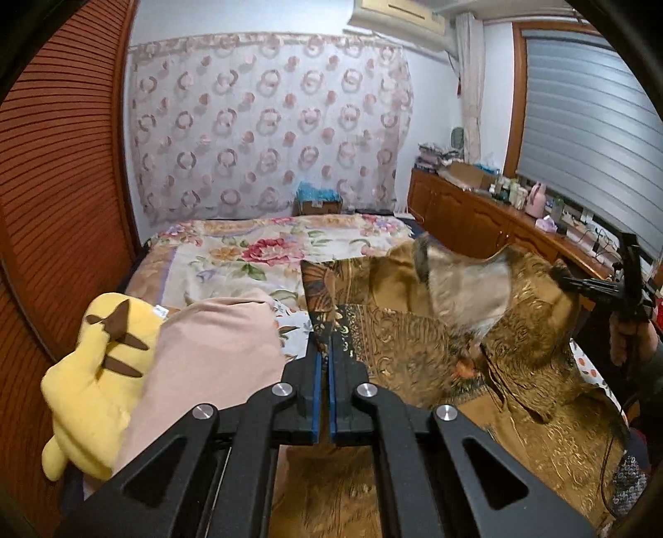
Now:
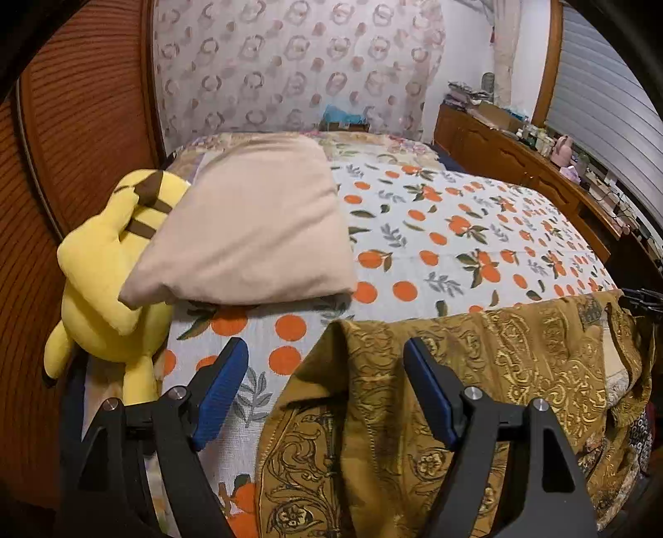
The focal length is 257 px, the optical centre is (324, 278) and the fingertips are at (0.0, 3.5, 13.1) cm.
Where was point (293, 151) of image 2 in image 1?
[243, 333]
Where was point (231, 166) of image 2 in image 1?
[185, 354]
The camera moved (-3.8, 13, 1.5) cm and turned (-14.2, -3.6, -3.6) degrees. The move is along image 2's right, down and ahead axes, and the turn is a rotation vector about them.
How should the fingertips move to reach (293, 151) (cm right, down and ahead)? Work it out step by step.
Same point in image 1: (243, 333)
Lens distortion: too large to triangulate
Depth by eye ≈ 26.4 cm
Right of the camera ≈ -3.6 cm
Down from the camera ≈ -14.5 cm
Offset = (right, down, depth) − fingertips = (-3.6, -14.5, 26.4) − (0.0, 3.5, 13.1) = (-3.6, -18.0, 13.3) cm
Between the fingers? no
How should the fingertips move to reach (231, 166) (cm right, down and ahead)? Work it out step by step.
Same point in image 1: (185, 354)
Lens distortion: too large to triangulate
Depth by eye ≈ 24.4 cm
Right of the camera ≈ -10.0 cm
Down from the camera ≈ -12.1 cm
Offset = (right, down, depth) − fingertips = (-10.0, -12.1, 24.4) − (0.0, 3.5, 13.1) = (-10.0, -15.6, 11.3) cm
Between the fingers? no
